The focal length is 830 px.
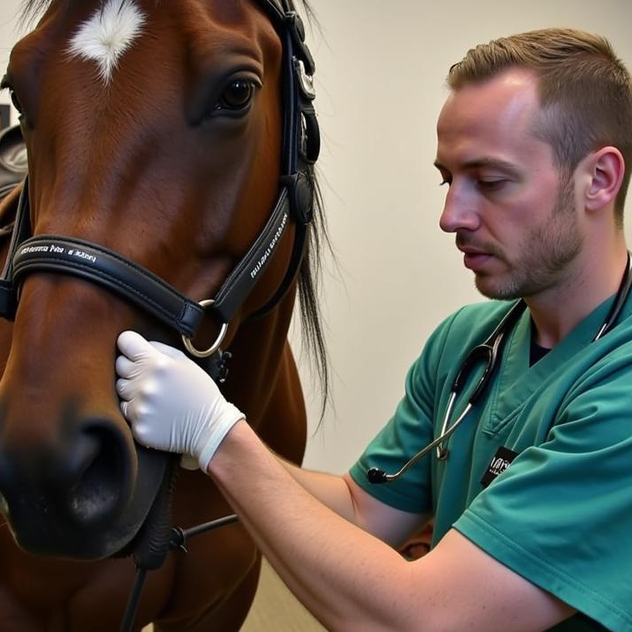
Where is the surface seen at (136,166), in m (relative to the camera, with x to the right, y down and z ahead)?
(-0.18, -0.15, 0.85)

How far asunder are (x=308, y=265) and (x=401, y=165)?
3.35 metres

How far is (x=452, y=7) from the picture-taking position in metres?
4.60

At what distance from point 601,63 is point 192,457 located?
0.68 meters

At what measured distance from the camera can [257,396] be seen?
4.28 ft

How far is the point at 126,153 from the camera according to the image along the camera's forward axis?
840mm

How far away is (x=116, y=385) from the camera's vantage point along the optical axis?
2.68ft

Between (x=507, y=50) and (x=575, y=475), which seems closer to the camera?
(x=575, y=475)

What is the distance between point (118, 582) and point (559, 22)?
4.47 metres

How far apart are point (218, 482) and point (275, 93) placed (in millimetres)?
497

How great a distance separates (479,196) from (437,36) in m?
3.88

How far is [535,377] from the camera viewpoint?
1059mm

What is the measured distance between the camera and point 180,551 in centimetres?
125

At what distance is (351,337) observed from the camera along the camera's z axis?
4598mm

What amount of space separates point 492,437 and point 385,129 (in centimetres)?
368

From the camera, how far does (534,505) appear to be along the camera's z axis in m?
0.84

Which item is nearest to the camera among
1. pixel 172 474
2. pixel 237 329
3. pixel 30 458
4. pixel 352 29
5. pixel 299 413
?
pixel 30 458

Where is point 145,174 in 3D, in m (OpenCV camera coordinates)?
(-0.17, -0.14, 0.85)

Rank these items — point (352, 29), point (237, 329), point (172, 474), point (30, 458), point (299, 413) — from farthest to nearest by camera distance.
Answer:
point (352, 29) → point (299, 413) → point (237, 329) → point (172, 474) → point (30, 458)

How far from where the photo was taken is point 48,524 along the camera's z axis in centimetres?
78

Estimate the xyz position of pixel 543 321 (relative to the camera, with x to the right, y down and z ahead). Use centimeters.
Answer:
(31, 1, 111)

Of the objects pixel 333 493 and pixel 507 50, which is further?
pixel 333 493

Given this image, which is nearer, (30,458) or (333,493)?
(30,458)
